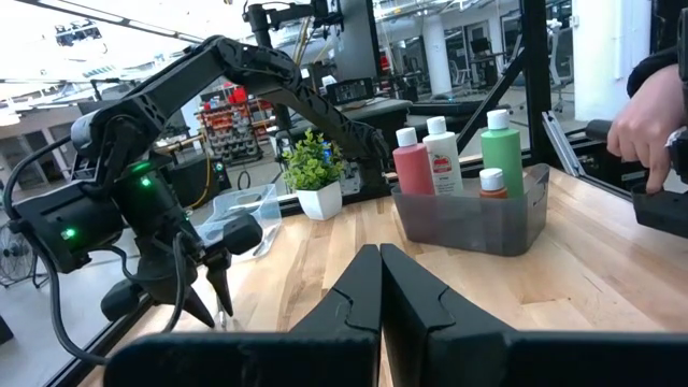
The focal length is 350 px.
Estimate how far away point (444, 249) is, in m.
0.492
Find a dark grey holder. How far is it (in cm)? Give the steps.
Location: (492, 226)
Edge pixels: (404, 229), (547, 207)
Span in the image = √((547 - 404)² + (229 - 207)²) = 145 px
Real span ≈ 19.7 cm
Distance from the camera = focal length · real span / span in the image = 350 · 19.7 / 145 = 47.6 cm
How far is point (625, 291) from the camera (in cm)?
33.7
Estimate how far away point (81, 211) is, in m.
0.334
